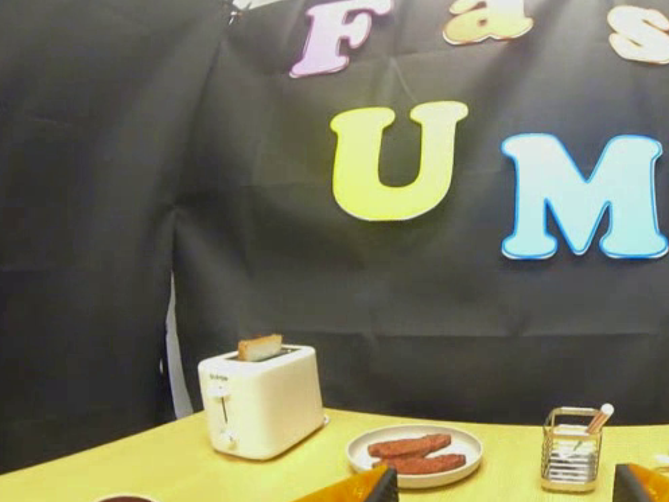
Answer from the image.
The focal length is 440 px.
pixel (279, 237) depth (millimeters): 1115
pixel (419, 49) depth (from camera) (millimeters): 1041
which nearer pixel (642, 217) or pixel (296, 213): pixel (642, 217)
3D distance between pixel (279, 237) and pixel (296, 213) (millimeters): 82
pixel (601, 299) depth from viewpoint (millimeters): 693
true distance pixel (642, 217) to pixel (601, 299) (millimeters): 204
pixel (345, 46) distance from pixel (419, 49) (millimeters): 250
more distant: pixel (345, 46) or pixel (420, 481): pixel (345, 46)
